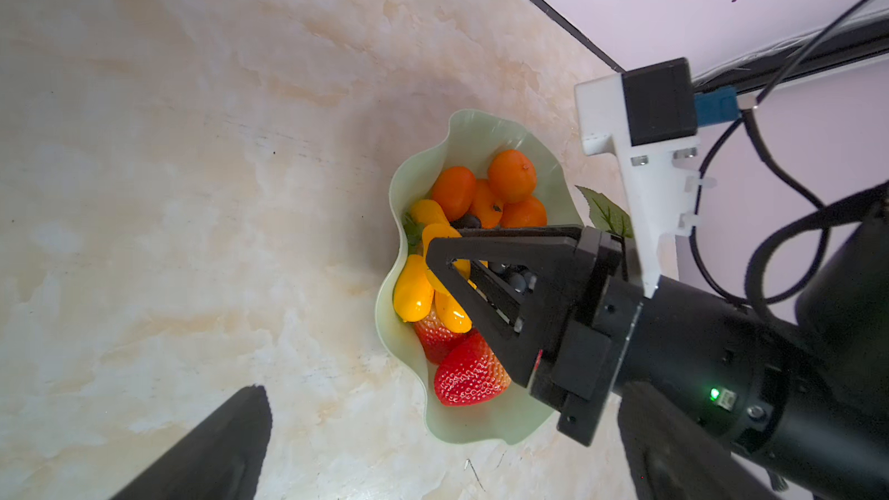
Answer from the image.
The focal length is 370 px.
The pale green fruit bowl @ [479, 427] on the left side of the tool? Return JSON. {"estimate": false}
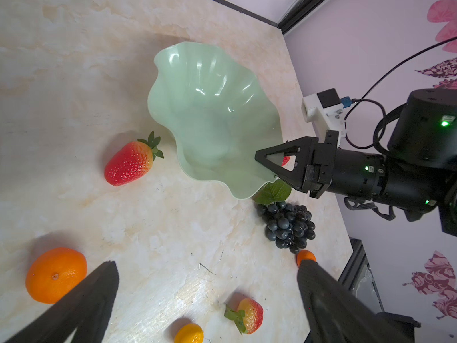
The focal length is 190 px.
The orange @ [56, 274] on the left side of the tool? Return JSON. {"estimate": true}
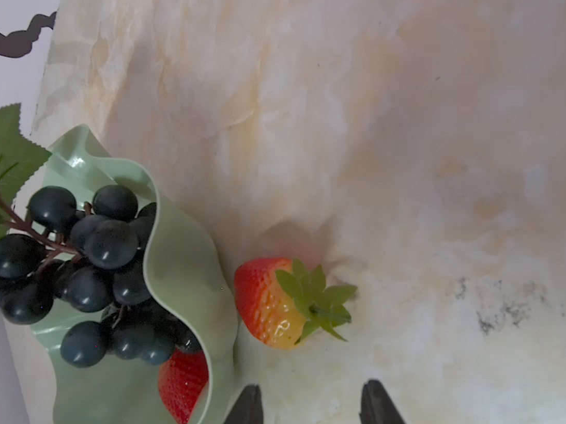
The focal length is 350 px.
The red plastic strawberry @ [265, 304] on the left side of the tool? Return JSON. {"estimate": true}
